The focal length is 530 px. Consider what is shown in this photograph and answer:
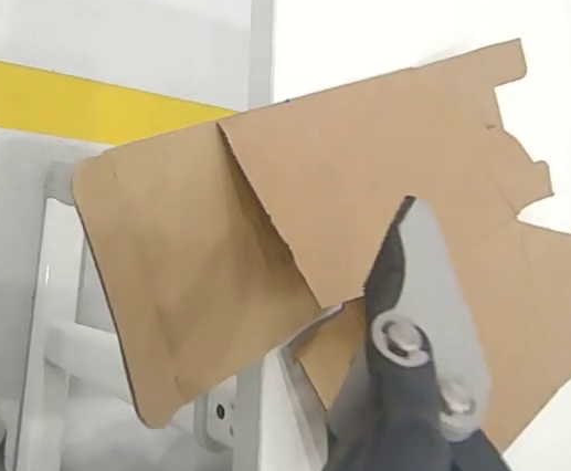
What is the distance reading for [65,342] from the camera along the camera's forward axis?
0.61 m

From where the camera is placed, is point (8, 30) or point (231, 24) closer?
point (8, 30)

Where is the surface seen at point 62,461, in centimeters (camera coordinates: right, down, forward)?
(-30.4, 31.6, 70.5)

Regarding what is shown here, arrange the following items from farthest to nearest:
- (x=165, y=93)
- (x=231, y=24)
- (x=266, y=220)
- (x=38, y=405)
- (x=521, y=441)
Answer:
(x=231, y=24) > (x=165, y=93) > (x=38, y=405) > (x=521, y=441) > (x=266, y=220)

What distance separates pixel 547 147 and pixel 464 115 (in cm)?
10.6

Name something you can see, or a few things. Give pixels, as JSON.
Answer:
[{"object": "carton", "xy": [330, 227]}]

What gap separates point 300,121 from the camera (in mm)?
194

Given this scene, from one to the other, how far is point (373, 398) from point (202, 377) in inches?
3.15

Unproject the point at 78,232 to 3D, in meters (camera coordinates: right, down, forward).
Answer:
(-0.295, -0.002, 0.728)

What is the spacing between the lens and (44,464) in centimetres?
67.4

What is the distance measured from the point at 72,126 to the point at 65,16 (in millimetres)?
180

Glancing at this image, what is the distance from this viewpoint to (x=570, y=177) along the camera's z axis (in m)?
0.35

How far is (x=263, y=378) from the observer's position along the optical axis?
189 millimetres

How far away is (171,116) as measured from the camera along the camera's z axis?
0.87 m

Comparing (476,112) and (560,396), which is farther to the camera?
(560,396)

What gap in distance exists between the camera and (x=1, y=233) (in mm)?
673

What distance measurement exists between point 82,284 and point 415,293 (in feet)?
2.31

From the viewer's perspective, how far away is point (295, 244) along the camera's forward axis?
17.9cm
